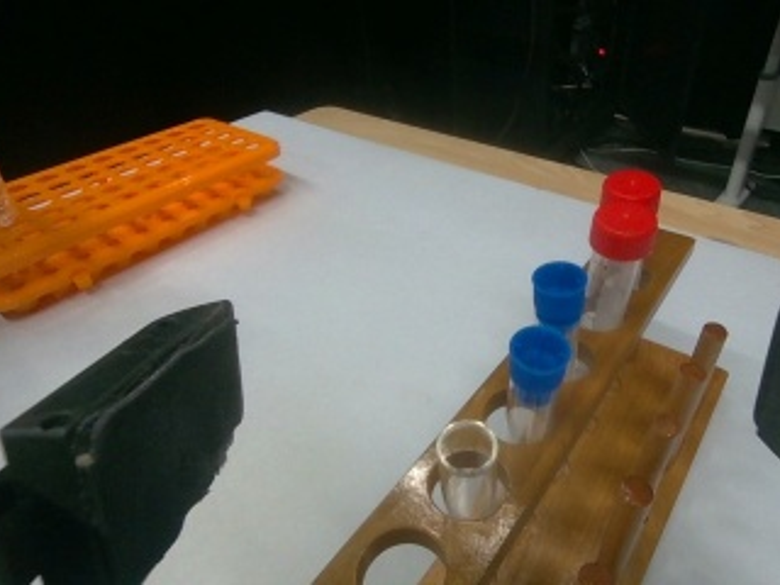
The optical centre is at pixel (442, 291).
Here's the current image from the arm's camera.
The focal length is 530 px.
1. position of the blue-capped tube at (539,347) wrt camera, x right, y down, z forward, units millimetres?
(27, 15, 147)
